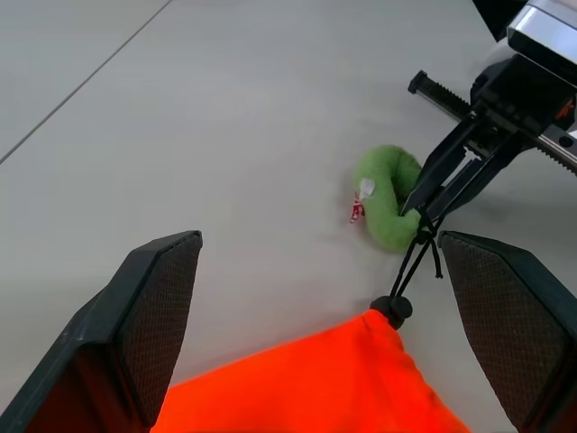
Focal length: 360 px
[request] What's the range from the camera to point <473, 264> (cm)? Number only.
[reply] 8.5
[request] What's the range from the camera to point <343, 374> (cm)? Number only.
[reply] 14.6
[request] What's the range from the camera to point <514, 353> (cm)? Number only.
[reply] 6.9
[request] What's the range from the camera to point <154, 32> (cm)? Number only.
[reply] 33.4
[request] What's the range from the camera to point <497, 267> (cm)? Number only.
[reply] 7.6
